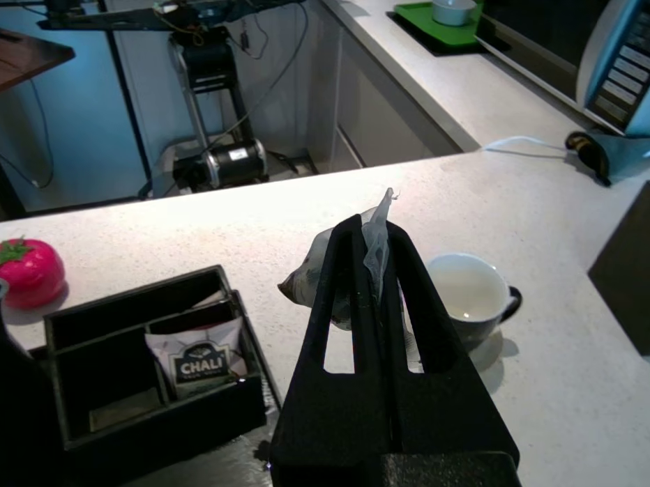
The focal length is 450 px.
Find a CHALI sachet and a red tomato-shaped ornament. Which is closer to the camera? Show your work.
CHALI sachet: at (197, 359), depth ~ 40.0 cm
Red tomato-shaped ornament: at (24, 270), depth ~ 47.6 cm
Comparison: 40.0 < 47.6
Closer: CHALI sachet
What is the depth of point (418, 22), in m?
1.131
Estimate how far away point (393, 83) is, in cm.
108.3
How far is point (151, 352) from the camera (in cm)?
39.0
